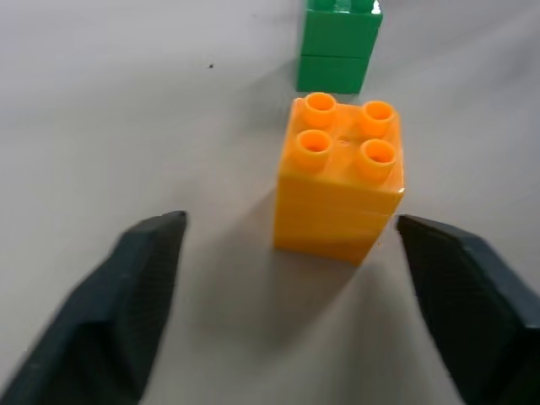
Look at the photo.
Width of the orange-yellow cube at (341, 186) please.
3.1 cm.
Depth to the green cube at (337, 46), please.
14.1 cm.
What length does the orange-yellow cube at (341, 186) have?
4.7 cm.
